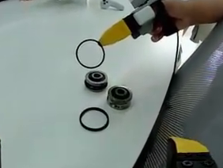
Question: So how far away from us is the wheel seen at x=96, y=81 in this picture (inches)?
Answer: 11.6

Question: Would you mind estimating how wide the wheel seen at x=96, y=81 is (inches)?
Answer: 1.6

